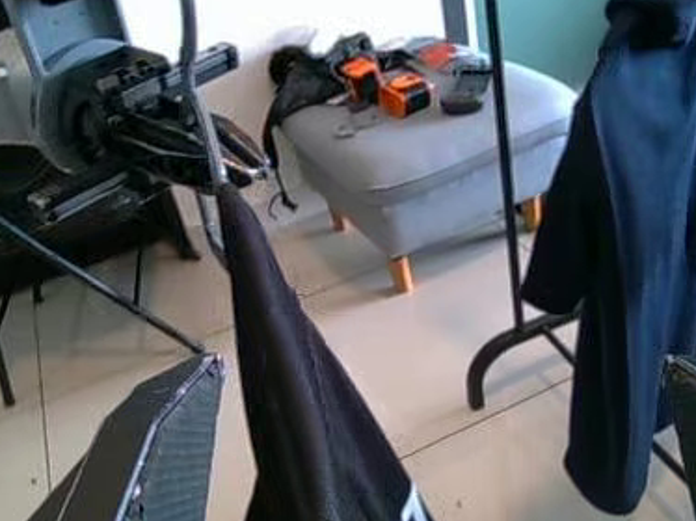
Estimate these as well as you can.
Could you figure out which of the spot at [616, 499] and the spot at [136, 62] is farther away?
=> the spot at [616, 499]
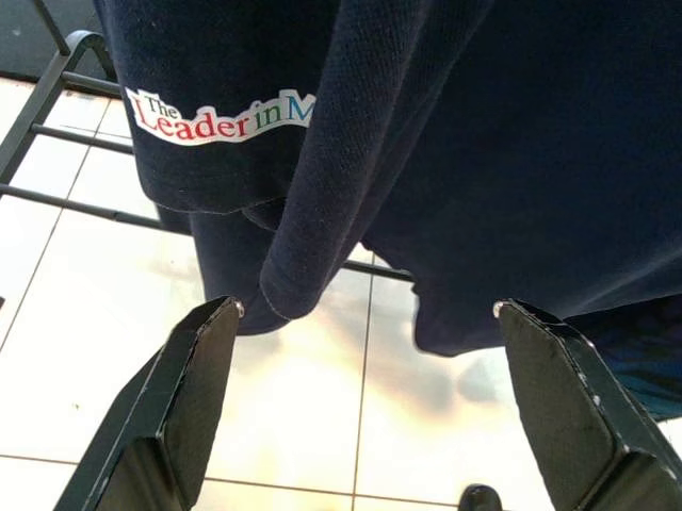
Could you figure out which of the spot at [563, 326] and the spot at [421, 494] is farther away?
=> the spot at [421, 494]
